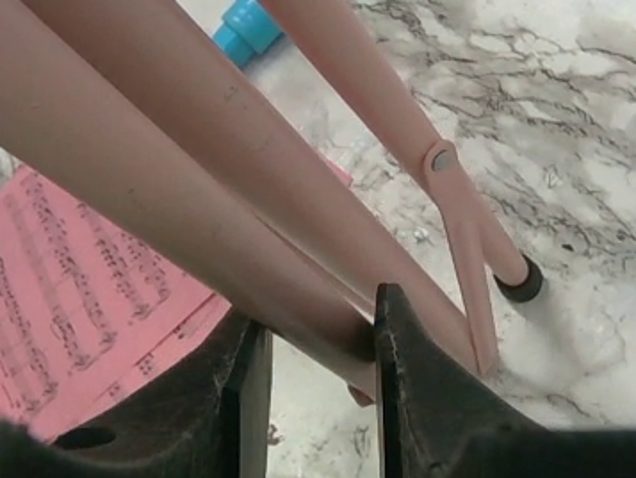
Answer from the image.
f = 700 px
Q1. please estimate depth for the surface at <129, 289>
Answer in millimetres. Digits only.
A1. 408

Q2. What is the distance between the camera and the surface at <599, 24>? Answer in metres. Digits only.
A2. 0.338

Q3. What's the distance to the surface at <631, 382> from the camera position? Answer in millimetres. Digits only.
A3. 283

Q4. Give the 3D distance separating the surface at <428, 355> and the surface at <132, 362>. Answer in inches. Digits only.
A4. 12.4

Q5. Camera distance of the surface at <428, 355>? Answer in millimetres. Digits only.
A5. 104

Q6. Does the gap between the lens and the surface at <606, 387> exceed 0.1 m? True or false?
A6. true

